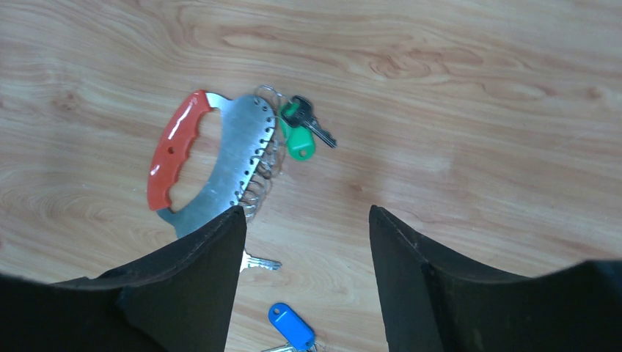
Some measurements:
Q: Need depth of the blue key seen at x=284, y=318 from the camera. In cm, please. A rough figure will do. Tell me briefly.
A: It's about 28 cm away.
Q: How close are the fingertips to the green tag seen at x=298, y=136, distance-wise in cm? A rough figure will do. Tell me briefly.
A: That's about 12 cm.
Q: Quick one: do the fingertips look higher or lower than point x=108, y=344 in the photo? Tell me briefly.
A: The fingertips are higher in the photo.
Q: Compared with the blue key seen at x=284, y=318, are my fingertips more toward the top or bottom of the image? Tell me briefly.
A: The fingertips are nearer the top of the image than the blue key seen at x=284, y=318.
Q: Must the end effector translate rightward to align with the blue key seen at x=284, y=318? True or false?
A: False.
